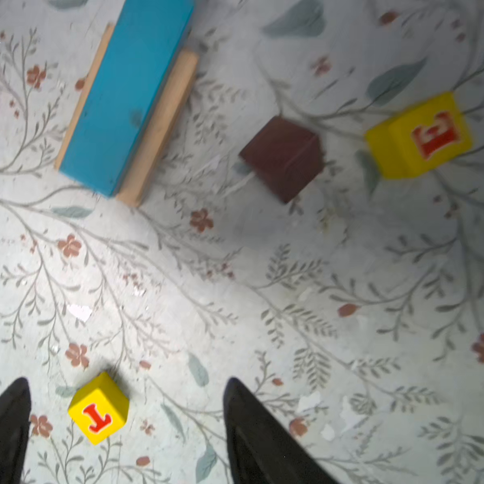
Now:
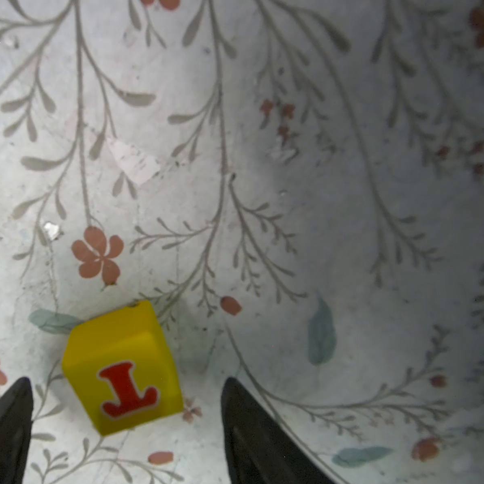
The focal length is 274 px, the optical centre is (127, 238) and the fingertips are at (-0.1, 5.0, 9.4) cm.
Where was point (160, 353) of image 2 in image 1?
[106, 396]
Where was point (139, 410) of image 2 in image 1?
[105, 427]
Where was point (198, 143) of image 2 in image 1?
[103, 298]
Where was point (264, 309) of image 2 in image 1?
[162, 363]
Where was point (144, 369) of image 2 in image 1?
[101, 405]
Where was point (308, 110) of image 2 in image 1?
[142, 273]
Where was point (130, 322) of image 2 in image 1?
[94, 383]
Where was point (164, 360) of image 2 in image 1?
[109, 400]
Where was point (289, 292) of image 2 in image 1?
[170, 351]
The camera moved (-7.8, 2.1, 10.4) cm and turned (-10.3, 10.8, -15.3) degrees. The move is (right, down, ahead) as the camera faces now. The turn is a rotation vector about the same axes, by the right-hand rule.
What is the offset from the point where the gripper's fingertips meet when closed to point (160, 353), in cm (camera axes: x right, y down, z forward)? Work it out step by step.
Same point in image 1: (106, 396)
Lens distortion: small
With the camera's turn undone = (106, 396) rotated by (10.3, -10.8, 15.3) degrees = (23, 325)
Shift in x = 23 - 160 = -137 px
Pixels from centre = 23 - 127 = -104 px
Depth = (focal length × move right - pixels from centre × move ahead) / shift = (274 × (-7.8) - (-104) × 10.4) / (-137) = (-2137.2 - (-1081.6)) / (-137) = -1055.6 / (-137) = 7.7 cm
Right of the camera ≈ 0.9 cm
Down from the camera ≈ 3.1 cm
From the fingertips = (right, down, depth) - fingertips = (0.9, 3.1, 7.7) - (-0.1, 5.0, 9.4) = (1.0, -1.9, -1.7) cm
Would closing now pinch that exact spot? no
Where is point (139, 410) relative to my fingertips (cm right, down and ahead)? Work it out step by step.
Same point in image 1: (105, 427)
Lens distortion: small
With the camera's turn undone = (105, 427) rotated by (10.3, -10.8, 15.3) degrees = (16, 351)
Shift in x = 16 - 139 = -123 px
Pixels from centre = 16 - 127 = -111 px
Depth = (focal length × move right - pixels from centre × move ahead) / shift = (274 × (-7.8) - (-111) × 10.4) / (-123) = (-2137.2 - (-1154.4)) / (-123) = -982.8 / (-123) = 8.0 cm
Right of the camera ≈ 0.3 cm
Down from the camera ≈ 4.8 cm
From the fingertips = (right, down, depth) - fingertips = (0.3, 4.8, 8.0) - (-0.1, 5.0, 9.4) = (0.4, -0.2, -1.4) cm
Would closing now pinch that exact spot? yes
